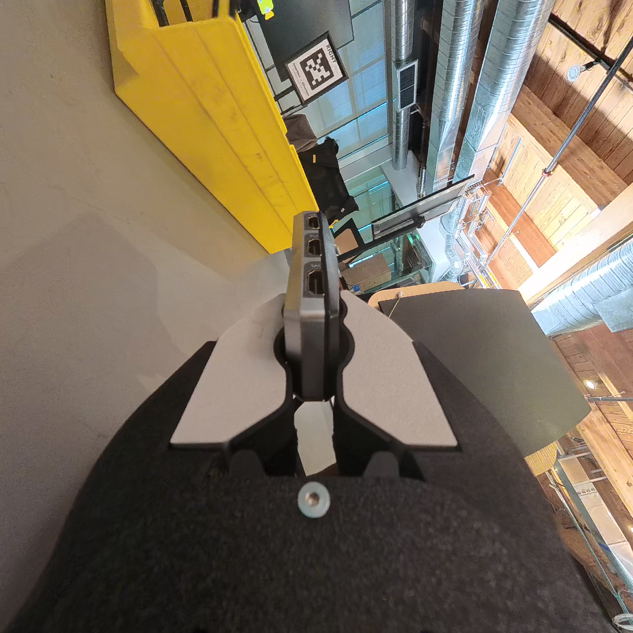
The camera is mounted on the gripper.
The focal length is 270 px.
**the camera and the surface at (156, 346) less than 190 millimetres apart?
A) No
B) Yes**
B

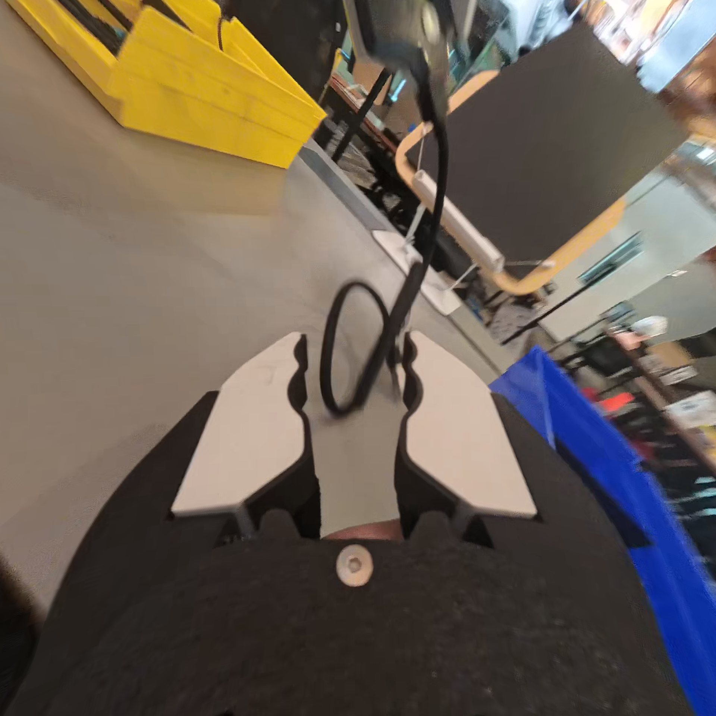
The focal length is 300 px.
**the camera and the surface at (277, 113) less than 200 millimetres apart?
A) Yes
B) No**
B

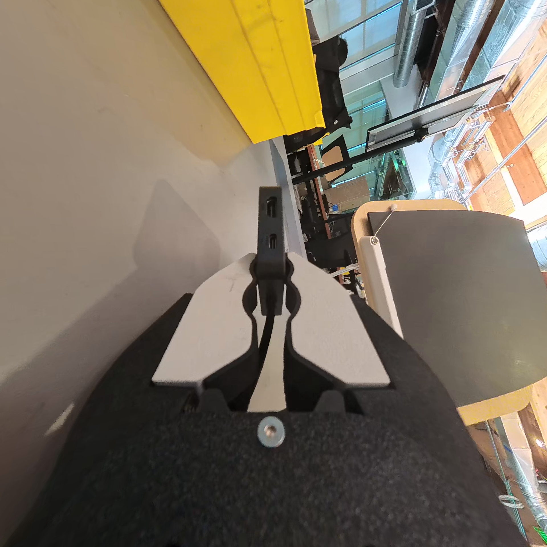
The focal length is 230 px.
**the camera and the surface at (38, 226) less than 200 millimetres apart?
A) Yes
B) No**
A

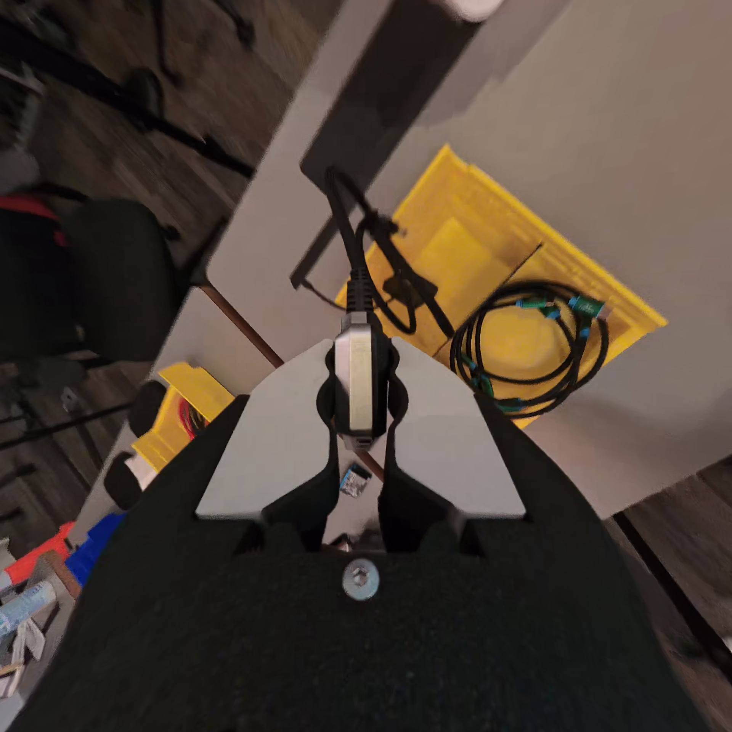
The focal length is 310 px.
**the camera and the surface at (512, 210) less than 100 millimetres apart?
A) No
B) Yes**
A

